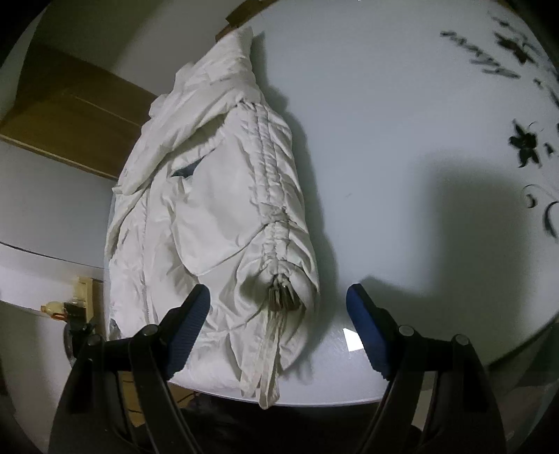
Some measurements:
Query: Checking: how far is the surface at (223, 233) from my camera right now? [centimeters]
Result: 15.8 cm.
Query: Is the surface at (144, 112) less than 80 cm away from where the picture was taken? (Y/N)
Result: N.
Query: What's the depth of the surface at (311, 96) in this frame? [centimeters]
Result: 18.8 cm.
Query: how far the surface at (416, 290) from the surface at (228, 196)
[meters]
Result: 0.148 m.
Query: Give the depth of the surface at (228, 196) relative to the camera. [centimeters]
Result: 16.2 cm.
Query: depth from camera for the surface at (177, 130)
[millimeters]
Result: 210 mm.
